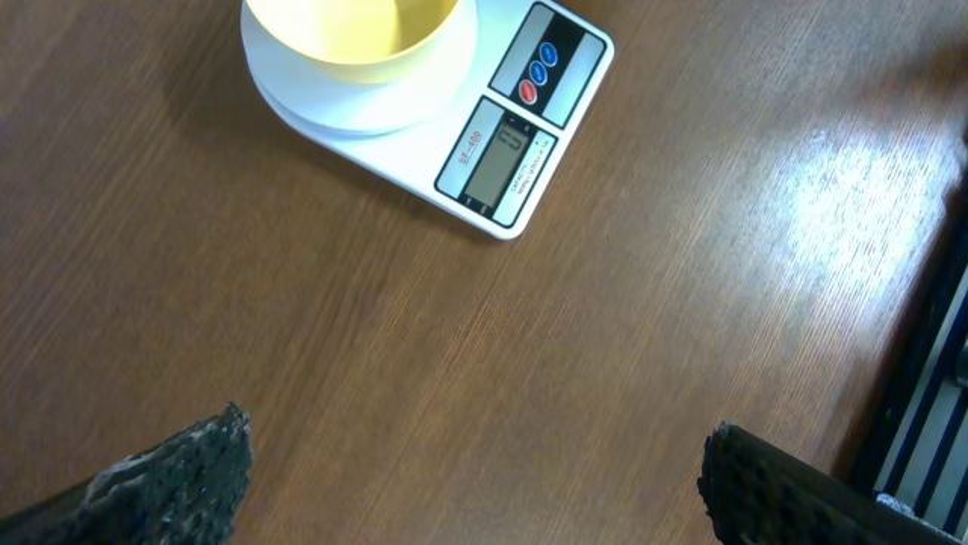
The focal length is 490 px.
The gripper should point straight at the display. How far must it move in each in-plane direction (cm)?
right 1.5 / up 0.9
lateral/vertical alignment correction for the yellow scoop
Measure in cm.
left 6.9 / up 7.1
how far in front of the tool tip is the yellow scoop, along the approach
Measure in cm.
25.1
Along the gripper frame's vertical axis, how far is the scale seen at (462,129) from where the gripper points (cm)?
up 1.8
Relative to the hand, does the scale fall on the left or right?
left
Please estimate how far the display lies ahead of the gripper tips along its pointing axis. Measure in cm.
24.2
